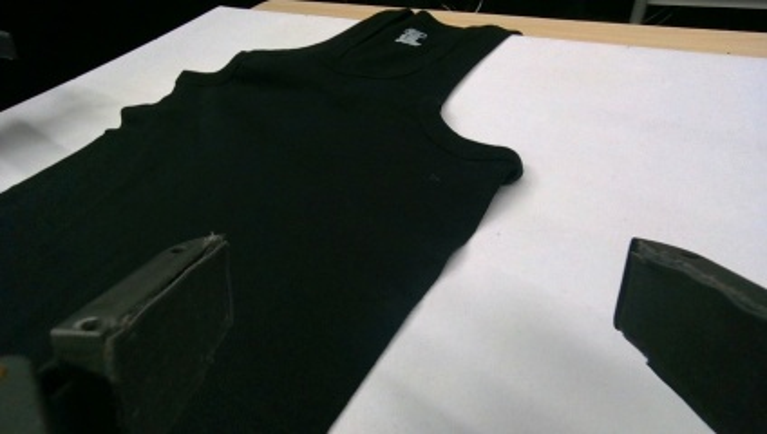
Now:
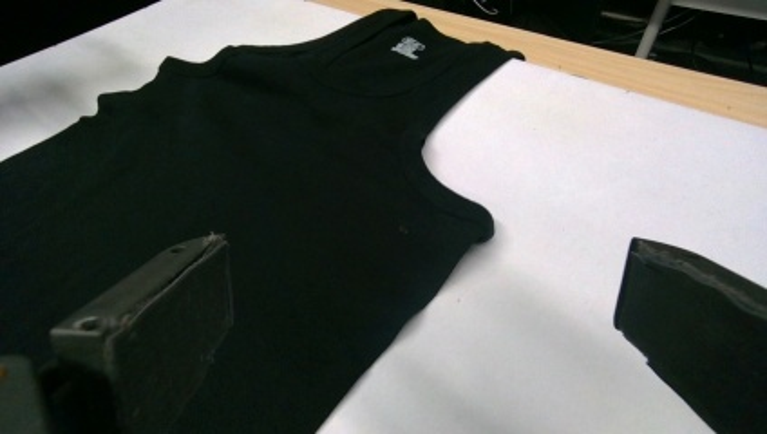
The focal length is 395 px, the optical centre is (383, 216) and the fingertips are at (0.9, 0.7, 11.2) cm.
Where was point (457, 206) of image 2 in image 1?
[482, 153]
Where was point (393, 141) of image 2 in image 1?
[411, 110]
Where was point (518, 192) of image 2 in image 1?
[540, 137]
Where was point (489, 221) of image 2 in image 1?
[517, 159]
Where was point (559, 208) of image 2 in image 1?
[583, 145]
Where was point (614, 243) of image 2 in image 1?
[641, 169]
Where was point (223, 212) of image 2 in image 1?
[251, 192]
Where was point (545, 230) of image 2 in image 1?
[573, 164]
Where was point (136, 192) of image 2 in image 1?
[166, 183]
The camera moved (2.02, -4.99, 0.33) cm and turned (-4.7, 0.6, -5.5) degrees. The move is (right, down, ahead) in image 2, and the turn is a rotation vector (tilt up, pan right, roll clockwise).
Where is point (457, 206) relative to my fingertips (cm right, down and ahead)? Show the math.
Same point in image 1: (482, 153)
Lens distortion: small
With the camera's turn undone = (482, 153) rotated by (4.7, -0.6, 5.5) degrees = (486, 129)
Shift in y = 129 - 206 = -77 px
Pixels from centre = 129 - 216 = -87 px
Depth = (focal length * move down - pixels from centre * move ahead) / shift = (395 * (-4.99) - (-87) * 0.33) / (-77) = (-1971.05 - (-28.71)) / (-77) = -1942.34 / (-77) = 25.2 cm
Right of the camera = (x - centre x) * depth / focal length = (457 - 383) * 25.2 / 395 = 4.7 cm
Down from the camera = (y - centre y) * depth / focal length = (206 - 216) * 25.2 / 395 = -0.6 cm
From the fingertips = (right, down, depth) - fingertips = (4.7, -0.6, 25.2) - (0.9, 0.7, 11.2) = (3.8, -1.3, 14.0) cm
Between the fingers? no
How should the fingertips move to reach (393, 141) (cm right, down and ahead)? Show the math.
Same point in image 1: (411, 110)
Lens distortion: small
With the camera's turn undone = (411, 110) rotated by (4.7, -0.6, 5.5) degrees = (419, 78)
Shift in y = 78 - 141 = -63 px
Pixels from centre = 78 - 216 = -138 px
Depth = (focal length * move down - pixels from centre * move ahead) / shift = (395 * (-4.99) - (-138) * 0.33) / (-63) = (-1971.05 - (-45.54)) / (-63) = -1925.51 / (-63) = 30.6 cm
Right of the camera = (x - centre x) * depth / focal length = (393 - 383) * 30.6 / 395 = 0.8 cm
Down from the camera = (y - centre y) * depth / focal length = (141 - 216) * 30.6 / 395 = -5.8 cm
From the fingertips = (right, down, depth) - fingertips = (0.8, -5.8, 30.6) - (0.9, 0.7, 11.2) = (-0.1, -6.5, 19.4) cm
Between the fingers? no
